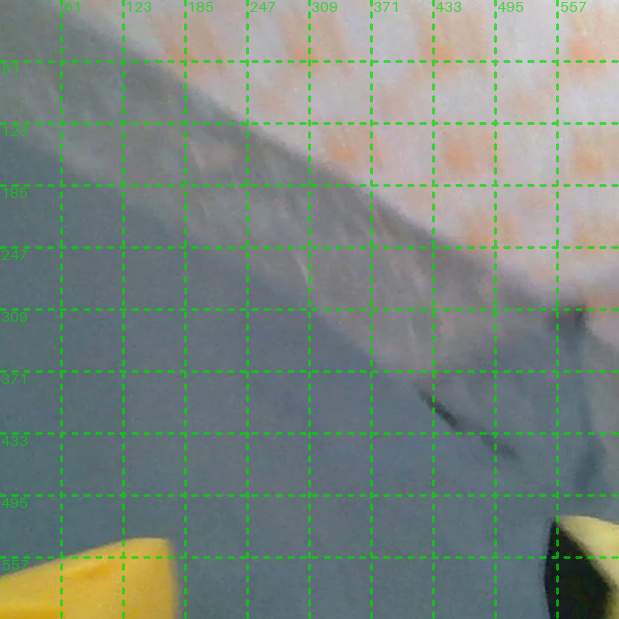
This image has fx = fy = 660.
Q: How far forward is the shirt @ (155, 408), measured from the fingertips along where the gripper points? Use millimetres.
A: The shirt @ (155, 408) is 264 millimetres ahead.
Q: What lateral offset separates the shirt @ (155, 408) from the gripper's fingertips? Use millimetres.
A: From here, 122 millimetres to the left.
